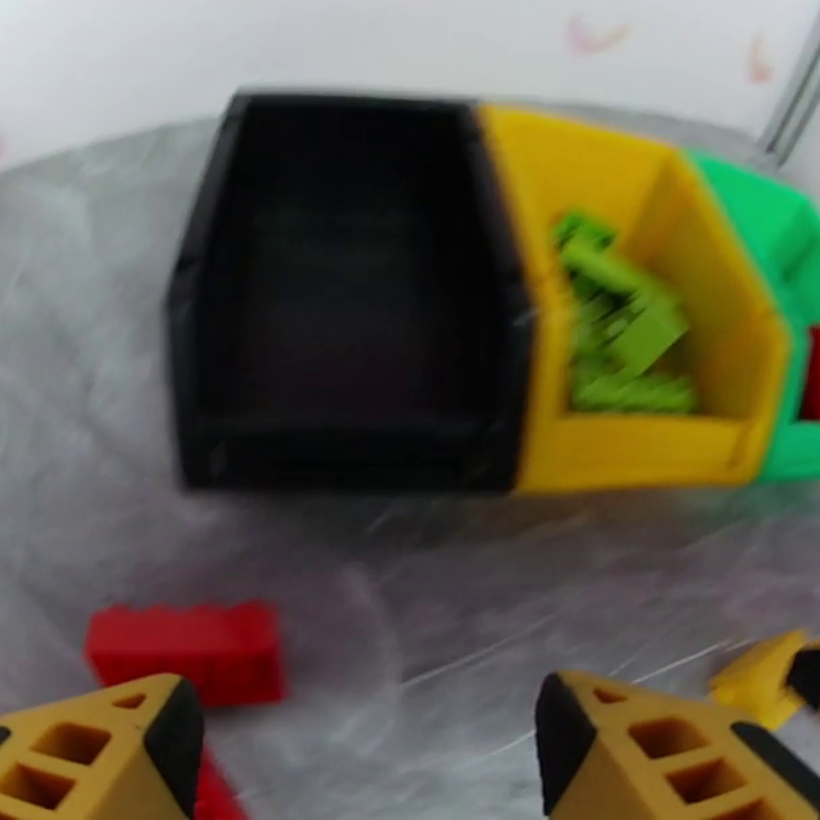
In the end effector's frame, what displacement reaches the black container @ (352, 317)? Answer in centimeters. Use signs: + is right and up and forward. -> (-1.1, +0.7, +19.8)
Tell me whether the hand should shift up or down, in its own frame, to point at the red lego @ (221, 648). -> down
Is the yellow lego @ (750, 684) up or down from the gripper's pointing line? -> down
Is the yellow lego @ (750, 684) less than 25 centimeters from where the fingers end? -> Yes
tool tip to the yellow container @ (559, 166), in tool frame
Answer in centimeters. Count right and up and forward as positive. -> (+9.6, +8.3, +23.5)
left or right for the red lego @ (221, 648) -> left
